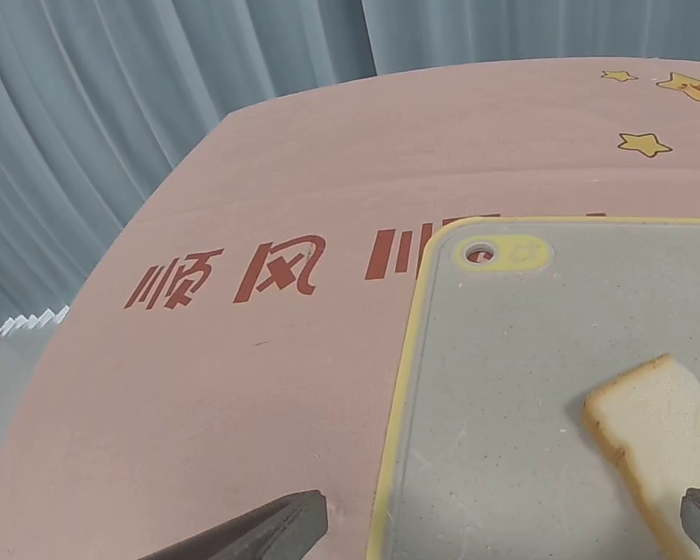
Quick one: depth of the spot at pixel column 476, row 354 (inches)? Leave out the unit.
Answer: 5
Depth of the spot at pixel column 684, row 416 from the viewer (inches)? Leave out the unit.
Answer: 3
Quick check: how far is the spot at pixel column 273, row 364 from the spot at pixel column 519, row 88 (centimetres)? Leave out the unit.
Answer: 32
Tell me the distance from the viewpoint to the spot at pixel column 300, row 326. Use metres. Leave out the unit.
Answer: 0.18
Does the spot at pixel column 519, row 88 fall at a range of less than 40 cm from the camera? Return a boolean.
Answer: true
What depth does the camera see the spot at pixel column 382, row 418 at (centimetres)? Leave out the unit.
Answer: 13
